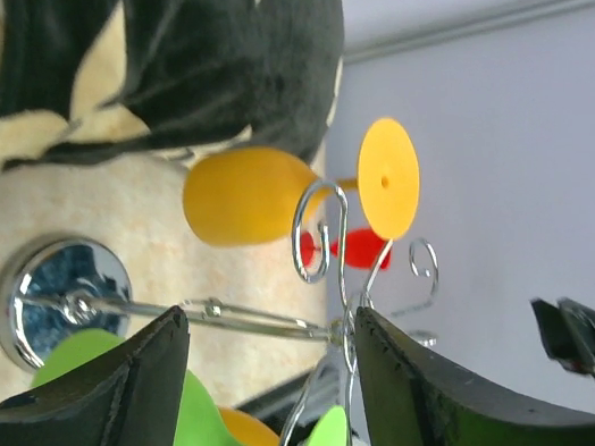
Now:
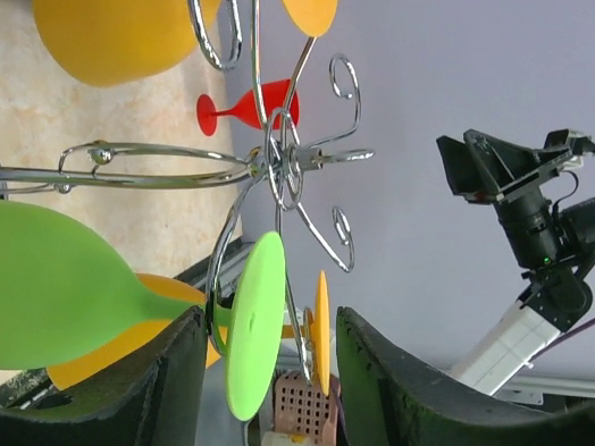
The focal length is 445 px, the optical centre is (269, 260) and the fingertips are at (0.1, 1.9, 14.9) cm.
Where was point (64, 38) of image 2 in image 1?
[202, 215]
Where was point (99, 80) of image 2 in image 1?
[219, 243]
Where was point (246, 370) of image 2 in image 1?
out of view
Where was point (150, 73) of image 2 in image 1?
[261, 245]
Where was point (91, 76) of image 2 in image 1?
[213, 240]
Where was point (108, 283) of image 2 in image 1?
[200, 424]
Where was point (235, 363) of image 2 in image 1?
out of view
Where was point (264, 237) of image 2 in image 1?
[329, 411]
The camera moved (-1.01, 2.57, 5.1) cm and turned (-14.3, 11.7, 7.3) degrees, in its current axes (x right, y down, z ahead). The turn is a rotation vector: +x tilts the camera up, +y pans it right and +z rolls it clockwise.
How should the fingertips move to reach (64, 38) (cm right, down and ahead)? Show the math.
In image 1: (202, 215)
Lens distortion: small
Corrected for the turn = (202, 215) rotated by (14.3, -11.7, -7.3) degrees = (84, 108)
Shift in y = 108 - 38 = 70 px
Pixels from centre = 108 - 260 = -152 px
Depth = (focal length * move down - pixels from centre * move ahead) / shift = (445 * 2.57 - (-152) * 5.1) / 70 = (1143.65 - (-775.2)) / 70 = 1918.85 / 70 = 27.4 cm
Right of the camera: about -12.8 cm
Down from the camera: about -13.9 cm
Offset = (right, down, depth) - fingertips = (-12.8, -13.9, 27.4) - (0.1, 1.9, 14.9) = (-12.9, -15.8, 12.5) cm
Between the fingers? no
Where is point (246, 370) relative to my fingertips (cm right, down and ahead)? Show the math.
In image 1: out of view, so can't triangulate
Estimated depth: about 16.8 cm
Right of the camera = (x - centre x) * depth / focal length = (246 - 269) * 16.8 / 445 = -0.9 cm
Down from the camera = (y - centre y) * depth / focal length = (370 - 260) * 16.8 / 445 = 4.2 cm
Offset = (right, down, depth) - fingertips = (-0.9, 4.2, 16.8) - (0.1, 1.9, 14.9) = (-1.0, 2.3, 1.9) cm
Between the fingers? no
